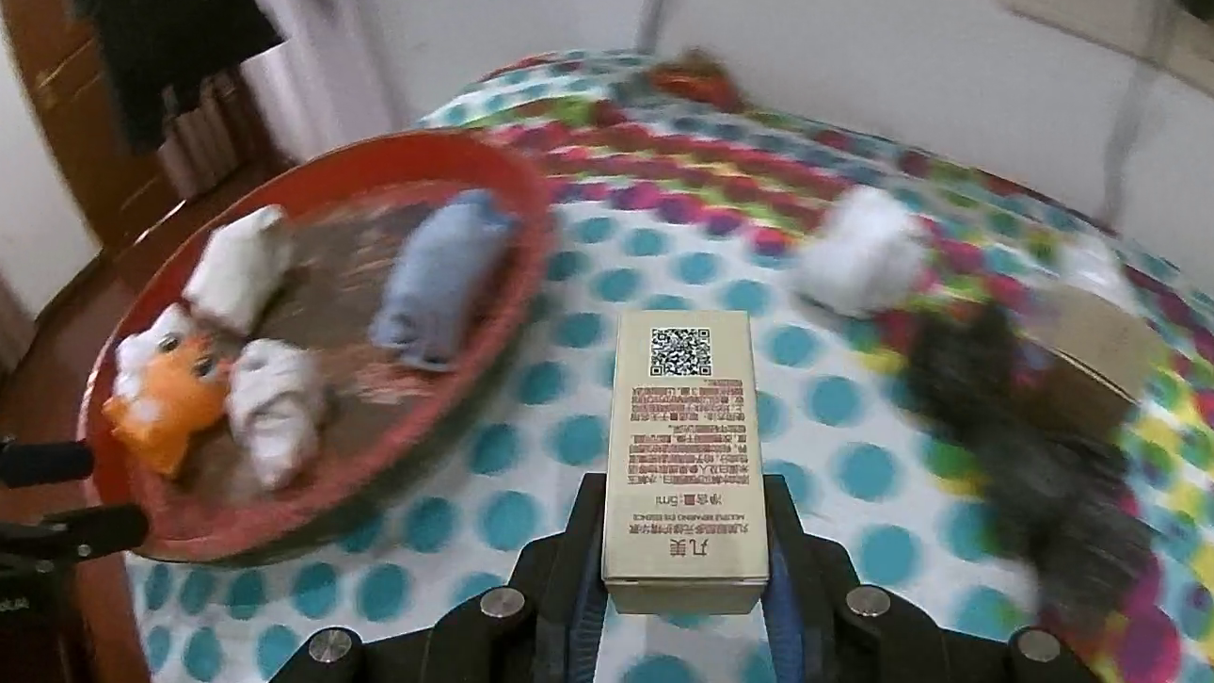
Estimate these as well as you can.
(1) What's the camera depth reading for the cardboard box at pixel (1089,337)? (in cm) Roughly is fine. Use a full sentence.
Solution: From the lens, the cardboard box at pixel (1089,337) is about 18cm away.
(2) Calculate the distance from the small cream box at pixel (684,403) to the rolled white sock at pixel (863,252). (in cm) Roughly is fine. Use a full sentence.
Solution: Measured point to point, the small cream box at pixel (684,403) and the rolled white sock at pixel (863,252) are 14cm apart.
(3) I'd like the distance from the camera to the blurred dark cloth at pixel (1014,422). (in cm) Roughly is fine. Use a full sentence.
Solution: Measured from the camera, the blurred dark cloth at pixel (1014,422) is 18cm away.
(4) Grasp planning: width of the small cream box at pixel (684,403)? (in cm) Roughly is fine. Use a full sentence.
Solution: A grasp on the small cream box at pixel (684,403) requires a jaw opening of about 3cm.
